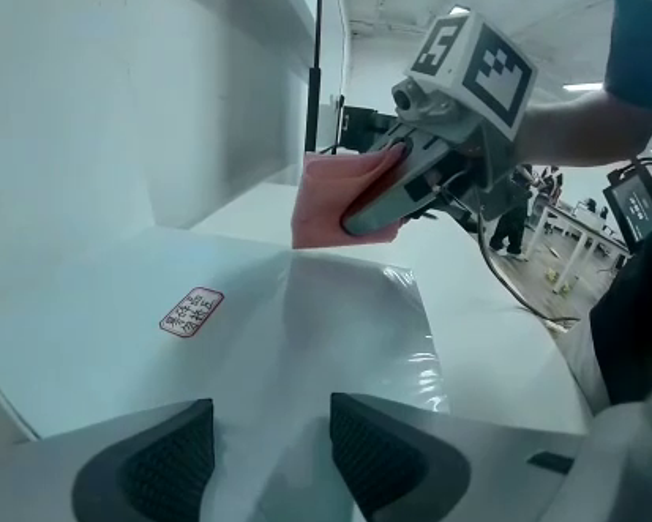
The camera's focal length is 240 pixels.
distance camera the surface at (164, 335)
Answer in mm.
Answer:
Roughly 107 millimetres
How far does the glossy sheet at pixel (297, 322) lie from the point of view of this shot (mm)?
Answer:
Roughly 133 millimetres
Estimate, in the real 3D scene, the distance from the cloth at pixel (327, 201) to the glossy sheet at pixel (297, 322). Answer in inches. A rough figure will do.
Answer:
Roughly 4 inches
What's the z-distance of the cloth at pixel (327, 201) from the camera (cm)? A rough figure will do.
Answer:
Roughly 19 centimetres
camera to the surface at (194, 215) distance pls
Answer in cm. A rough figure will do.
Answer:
Roughly 69 centimetres
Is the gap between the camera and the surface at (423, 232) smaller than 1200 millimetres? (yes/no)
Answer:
Yes
